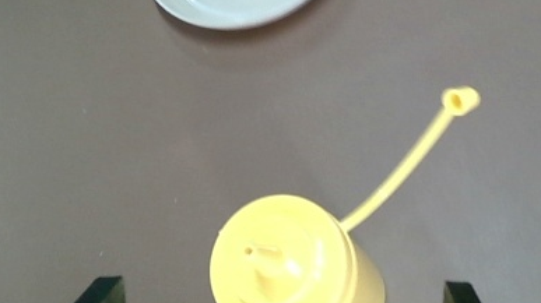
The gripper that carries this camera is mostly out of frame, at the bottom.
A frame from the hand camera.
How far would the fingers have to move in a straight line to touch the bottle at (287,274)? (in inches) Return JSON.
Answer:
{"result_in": 2.1}
